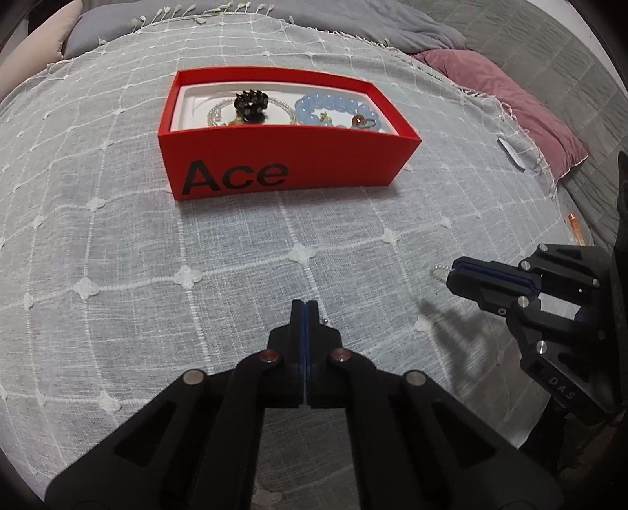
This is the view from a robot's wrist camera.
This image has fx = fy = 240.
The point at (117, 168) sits 14.7 cm from the camera.
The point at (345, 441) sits 10.3 cm from the camera.
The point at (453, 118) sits 35.5 cm from the camera.
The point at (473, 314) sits 16.1 cm from the camera.
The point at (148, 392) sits 9.2 cm from the camera.
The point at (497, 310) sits 9.4 cm from the camera.
